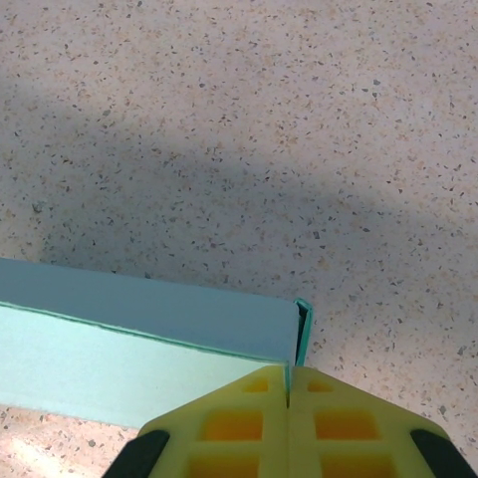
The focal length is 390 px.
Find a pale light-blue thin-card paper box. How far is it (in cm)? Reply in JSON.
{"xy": [116, 349], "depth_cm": 9.9}
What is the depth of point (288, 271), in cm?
21.7
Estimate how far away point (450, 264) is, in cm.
21.5
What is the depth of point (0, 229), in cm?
23.0
